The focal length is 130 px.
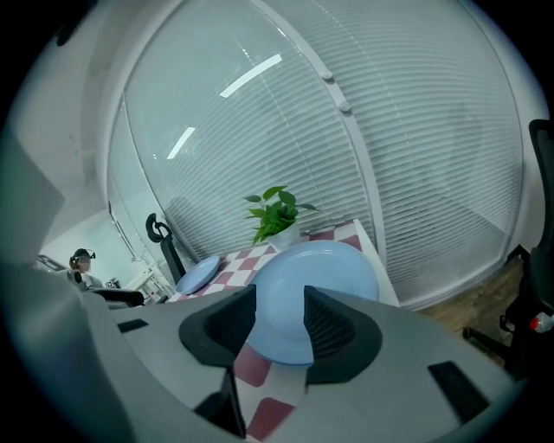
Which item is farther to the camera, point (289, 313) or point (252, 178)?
point (252, 178)

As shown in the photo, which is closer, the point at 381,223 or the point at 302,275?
the point at 302,275

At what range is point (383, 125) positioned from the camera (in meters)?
0.268

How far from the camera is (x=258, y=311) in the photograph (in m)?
0.230

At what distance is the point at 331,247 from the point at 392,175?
0.318 metres

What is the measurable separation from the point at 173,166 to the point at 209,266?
57.2 cm

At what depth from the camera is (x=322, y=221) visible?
46.3cm

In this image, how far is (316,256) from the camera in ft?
0.941

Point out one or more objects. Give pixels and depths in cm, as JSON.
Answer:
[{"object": "plate", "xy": [316, 273], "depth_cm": 26.3}]

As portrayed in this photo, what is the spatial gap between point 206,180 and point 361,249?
64.5 centimetres

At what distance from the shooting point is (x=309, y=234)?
0.460 meters

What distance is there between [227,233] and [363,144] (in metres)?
0.674

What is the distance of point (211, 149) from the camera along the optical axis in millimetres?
468

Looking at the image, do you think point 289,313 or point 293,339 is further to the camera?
point 289,313

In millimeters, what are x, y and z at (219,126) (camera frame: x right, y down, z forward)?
(-230, -367, 417)

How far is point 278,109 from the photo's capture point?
344mm

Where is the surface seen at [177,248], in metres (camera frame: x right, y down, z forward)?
(-0.786, 0.216, 0.860)

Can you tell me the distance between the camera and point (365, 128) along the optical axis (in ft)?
0.950
